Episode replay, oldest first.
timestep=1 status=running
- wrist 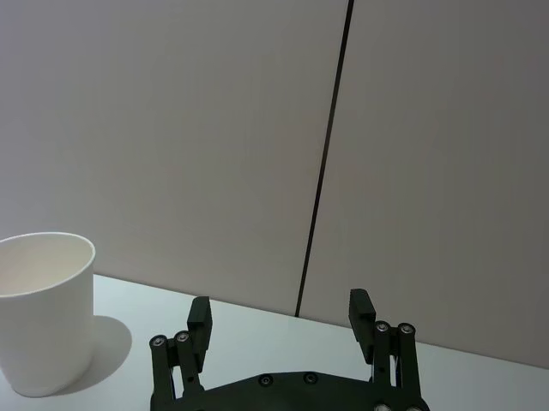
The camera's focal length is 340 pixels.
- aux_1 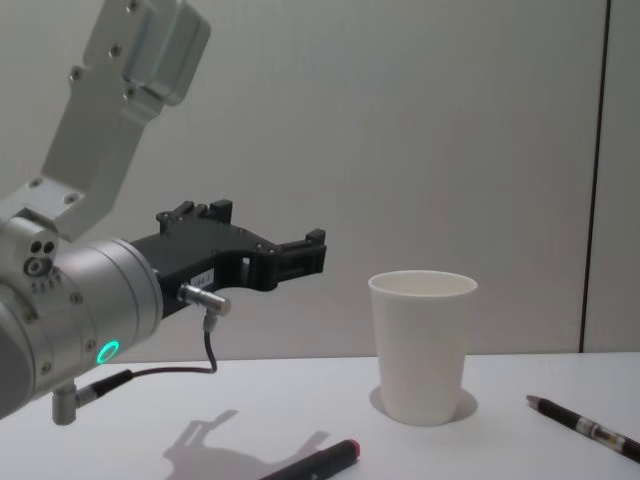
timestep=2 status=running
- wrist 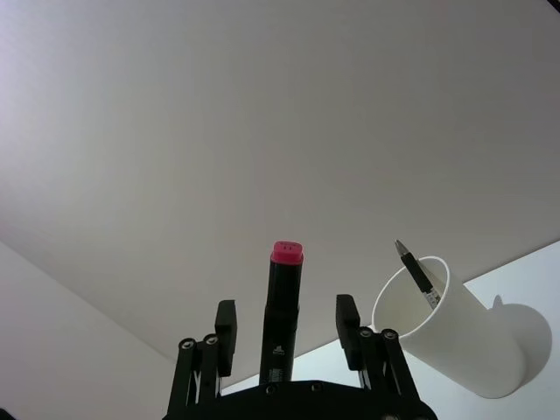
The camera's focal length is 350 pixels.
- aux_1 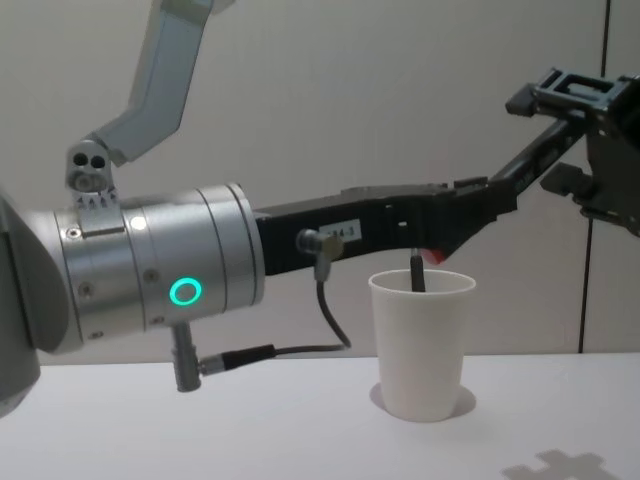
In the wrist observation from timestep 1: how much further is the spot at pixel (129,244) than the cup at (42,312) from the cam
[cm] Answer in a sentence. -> Taking the cup at (42,312) as the reference, the spot at pixel (129,244) is farther away by 16.4 centimetres.
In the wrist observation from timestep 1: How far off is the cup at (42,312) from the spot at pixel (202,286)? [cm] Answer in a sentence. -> In the real scene, the spot at pixel (202,286) and the cup at (42,312) are separated by 18.6 centimetres, point to point.
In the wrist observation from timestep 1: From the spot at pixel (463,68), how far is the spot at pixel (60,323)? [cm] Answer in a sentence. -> The distance of the spot at pixel (463,68) from the spot at pixel (60,323) is about 37.0 centimetres.
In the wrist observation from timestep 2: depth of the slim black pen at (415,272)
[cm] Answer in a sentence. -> The z-distance from the camera to the slim black pen at (415,272) is 32.8 centimetres.
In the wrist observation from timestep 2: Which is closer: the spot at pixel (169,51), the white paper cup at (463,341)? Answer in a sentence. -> Comparing how far the spot at pixel (169,51) and the white paper cup at (463,341) are from the camera, the nearer is the white paper cup at (463,341).
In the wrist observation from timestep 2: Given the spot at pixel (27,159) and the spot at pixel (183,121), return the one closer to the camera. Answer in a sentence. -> Between the spot at pixel (183,121) and the spot at pixel (27,159), the nearer to the camera turns out to be the spot at pixel (183,121).
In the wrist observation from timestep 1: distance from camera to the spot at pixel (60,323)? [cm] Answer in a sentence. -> Measured from the camera, the spot at pixel (60,323) is 25.2 centimetres away.
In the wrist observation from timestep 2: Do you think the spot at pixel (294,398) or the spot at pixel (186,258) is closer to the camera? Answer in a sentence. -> Between the spot at pixel (294,398) and the spot at pixel (186,258), the one closer to the camera is the spot at pixel (294,398).
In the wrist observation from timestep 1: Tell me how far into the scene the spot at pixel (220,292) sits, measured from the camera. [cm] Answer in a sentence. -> The z-distance from the camera to the spot at pixel (220,292) is 40.3 centimetres.
